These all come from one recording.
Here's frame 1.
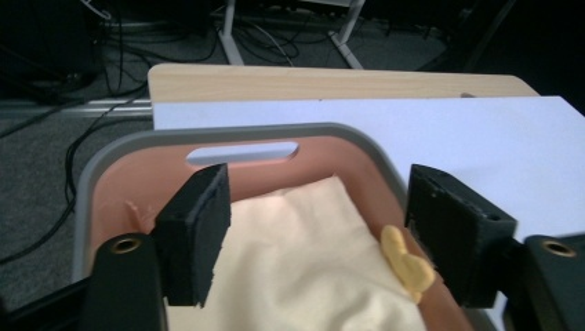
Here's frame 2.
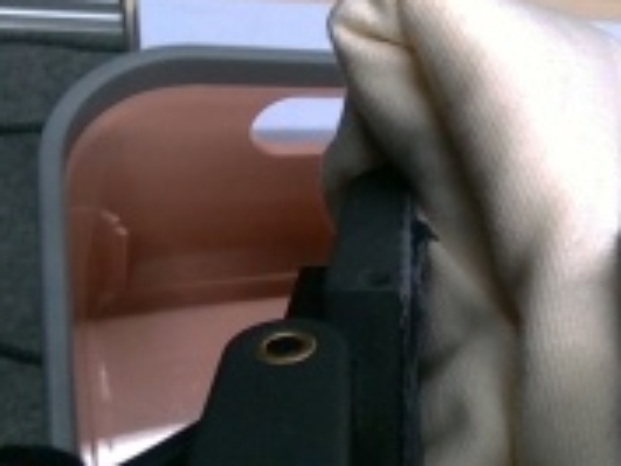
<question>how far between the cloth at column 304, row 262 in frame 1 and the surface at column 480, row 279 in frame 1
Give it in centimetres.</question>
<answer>It's about 15.6 centimetres.</answer>
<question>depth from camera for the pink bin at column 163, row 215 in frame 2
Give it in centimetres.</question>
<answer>Approximately 23.9 centimetres.</answer>
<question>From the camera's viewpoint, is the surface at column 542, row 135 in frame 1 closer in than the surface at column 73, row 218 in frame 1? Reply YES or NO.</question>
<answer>YES.</answer>
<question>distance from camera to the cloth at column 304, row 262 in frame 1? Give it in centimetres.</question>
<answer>The depth is 21.8 centimetres.</answer>
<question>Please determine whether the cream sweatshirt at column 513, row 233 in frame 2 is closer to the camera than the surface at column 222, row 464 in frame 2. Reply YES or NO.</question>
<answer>NO.</answer>
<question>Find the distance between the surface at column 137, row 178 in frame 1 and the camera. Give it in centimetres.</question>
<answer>Its depth is about 19.6 centimetres.</answer>
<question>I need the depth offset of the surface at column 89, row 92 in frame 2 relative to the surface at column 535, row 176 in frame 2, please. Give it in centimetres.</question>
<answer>10.3 centimetres farther.</answer>
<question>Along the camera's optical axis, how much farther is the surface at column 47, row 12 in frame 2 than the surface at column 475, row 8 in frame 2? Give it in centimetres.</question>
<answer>About 116.7 centimetres.</answer>
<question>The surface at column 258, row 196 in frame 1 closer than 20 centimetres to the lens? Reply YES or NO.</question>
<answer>NO.</answer>
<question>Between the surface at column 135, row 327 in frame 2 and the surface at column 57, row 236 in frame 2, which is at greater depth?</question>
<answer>It would be the surface at column 135, row 327 in frame 2.</answer>
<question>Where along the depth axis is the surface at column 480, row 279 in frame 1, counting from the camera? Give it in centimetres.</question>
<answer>7.2 centimetres from the camera.</answer>
